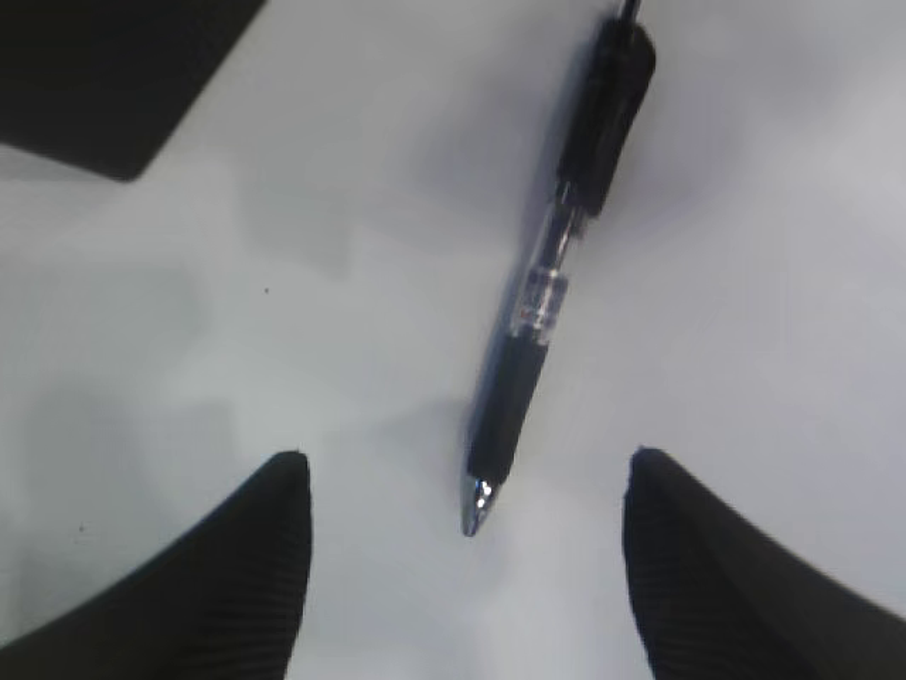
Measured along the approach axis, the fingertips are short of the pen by 3 inches.
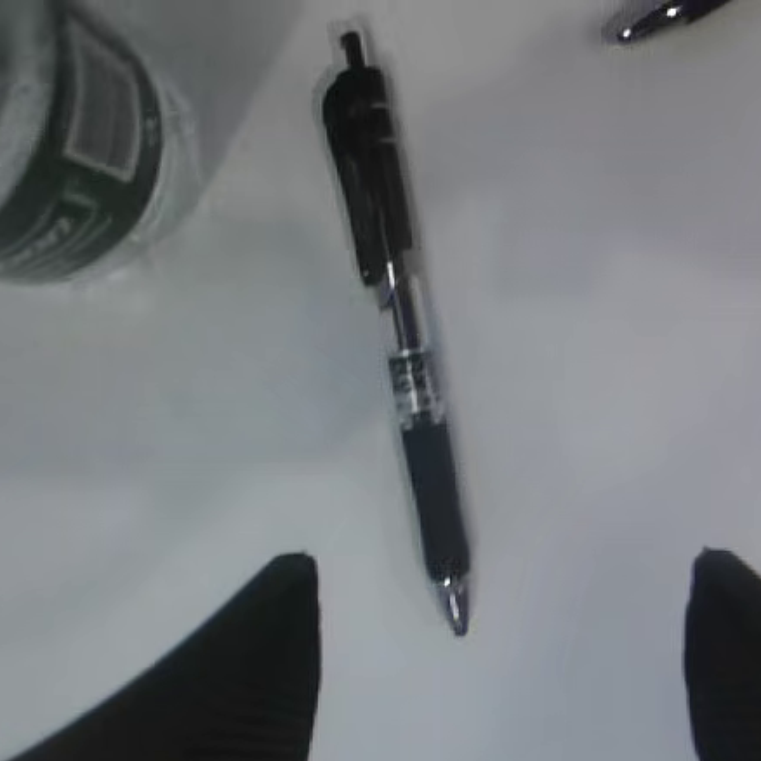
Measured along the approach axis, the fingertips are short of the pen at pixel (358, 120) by 4 inches.
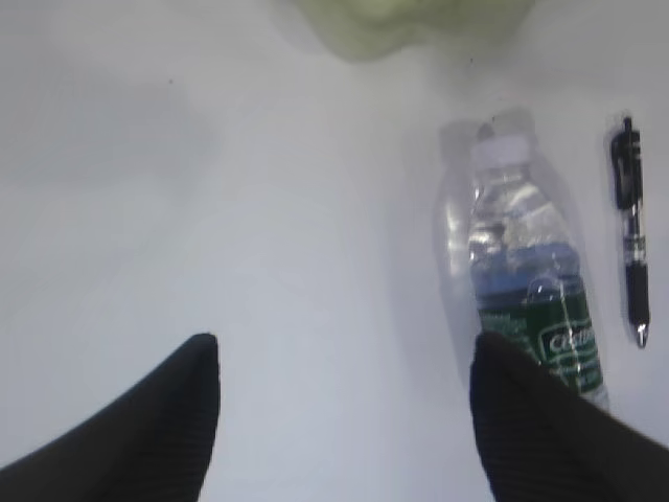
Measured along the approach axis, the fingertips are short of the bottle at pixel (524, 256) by 6 inches.
